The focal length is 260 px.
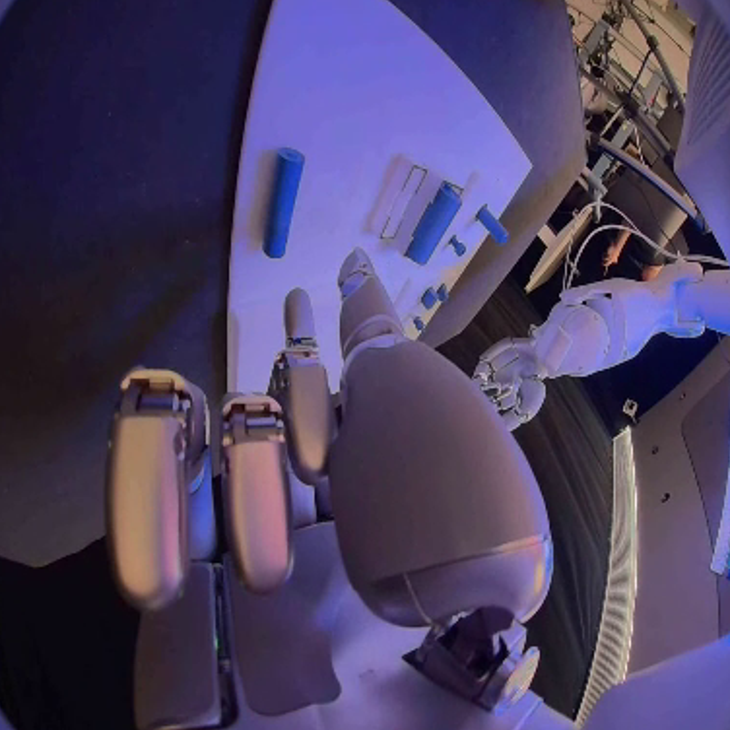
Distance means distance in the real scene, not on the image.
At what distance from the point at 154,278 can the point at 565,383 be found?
8.863 feet

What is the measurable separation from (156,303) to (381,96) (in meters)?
0.163

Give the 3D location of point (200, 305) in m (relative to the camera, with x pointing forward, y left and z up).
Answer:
(0.147, 0.106, 0.031)

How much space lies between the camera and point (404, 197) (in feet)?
0.590

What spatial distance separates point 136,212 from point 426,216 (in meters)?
0.199

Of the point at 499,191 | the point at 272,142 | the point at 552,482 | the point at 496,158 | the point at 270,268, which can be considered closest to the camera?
the point at 272,142

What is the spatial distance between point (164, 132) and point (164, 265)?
5.8 centimetres

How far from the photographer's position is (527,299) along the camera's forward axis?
2.136 metres

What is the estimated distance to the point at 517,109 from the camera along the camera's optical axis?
7.58 inches

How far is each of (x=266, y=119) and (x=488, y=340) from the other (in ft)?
5.175

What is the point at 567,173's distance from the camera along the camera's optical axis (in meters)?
0.428

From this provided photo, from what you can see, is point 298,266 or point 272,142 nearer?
point 272,142

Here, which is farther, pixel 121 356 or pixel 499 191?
pixel 499 191

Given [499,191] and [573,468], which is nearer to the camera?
[499,191]

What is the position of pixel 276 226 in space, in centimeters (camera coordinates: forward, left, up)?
(12.6, 4.7, 5.9)

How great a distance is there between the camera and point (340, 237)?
0.186m

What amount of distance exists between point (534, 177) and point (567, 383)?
2348mm

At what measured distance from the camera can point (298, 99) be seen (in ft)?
0.320

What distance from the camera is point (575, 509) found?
1.299 m

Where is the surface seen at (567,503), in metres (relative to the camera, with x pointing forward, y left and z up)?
(1.270, -1.282, -0.697)

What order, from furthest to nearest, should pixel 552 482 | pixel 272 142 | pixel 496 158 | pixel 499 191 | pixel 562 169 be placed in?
1. pixel 552 482
2. pixel 562 169
3. pixel 499 191
4. pixel 496 158
5. pixel 272 142

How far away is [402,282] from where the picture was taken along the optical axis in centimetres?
30.0

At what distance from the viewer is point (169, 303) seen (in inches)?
5.07
